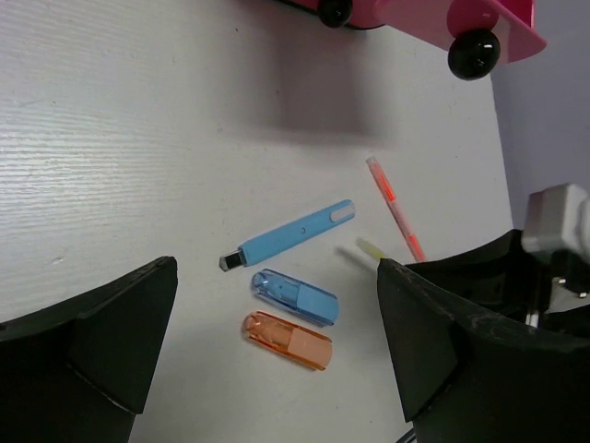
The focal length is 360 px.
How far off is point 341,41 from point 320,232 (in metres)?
0.202

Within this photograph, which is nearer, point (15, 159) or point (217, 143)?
point (15, 159)

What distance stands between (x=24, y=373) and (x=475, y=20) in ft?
0.867

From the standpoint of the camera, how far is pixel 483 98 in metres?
0.609

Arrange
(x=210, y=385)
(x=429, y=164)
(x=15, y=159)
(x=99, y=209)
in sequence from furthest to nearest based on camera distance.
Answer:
(x=429, y=164) → (x=210, y=385) → (x=99, y=209) → (x=15, y=159)

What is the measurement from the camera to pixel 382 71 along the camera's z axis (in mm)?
408

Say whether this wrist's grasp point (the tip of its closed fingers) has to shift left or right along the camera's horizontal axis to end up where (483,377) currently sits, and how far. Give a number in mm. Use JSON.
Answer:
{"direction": "right", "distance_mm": 42}

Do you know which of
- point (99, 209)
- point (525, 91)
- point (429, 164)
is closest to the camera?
point (99, 209)

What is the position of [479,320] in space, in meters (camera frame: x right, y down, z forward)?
(0.043, 0.022, 0.081)

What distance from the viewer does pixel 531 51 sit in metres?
0.241

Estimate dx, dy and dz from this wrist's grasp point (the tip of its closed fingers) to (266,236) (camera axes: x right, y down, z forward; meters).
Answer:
(-0.011, -0.008, 0.124)

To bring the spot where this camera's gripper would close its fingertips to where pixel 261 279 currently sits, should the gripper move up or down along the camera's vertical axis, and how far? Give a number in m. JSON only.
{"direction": "down", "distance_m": 0.022}

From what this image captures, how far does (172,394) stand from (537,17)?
2.612ft

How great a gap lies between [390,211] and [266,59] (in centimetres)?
20.0

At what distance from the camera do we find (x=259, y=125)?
285 millimetres

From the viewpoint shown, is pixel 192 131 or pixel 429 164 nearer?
pixel 192 131

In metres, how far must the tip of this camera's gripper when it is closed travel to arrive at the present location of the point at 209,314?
0.112

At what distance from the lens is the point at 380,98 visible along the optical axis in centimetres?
40.0

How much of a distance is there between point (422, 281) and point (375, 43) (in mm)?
373

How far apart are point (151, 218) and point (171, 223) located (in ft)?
0.042

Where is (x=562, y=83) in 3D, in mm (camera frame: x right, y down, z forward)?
(464, -238, 604)

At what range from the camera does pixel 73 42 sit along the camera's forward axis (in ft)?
0.665

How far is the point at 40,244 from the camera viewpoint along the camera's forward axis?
0.603 feet

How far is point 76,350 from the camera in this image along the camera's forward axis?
0.081m

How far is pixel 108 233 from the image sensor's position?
20.5 cm

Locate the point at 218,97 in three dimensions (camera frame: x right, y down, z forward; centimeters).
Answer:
(-5.1, -9.3, 26.2)

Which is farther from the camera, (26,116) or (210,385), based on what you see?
(210,385)
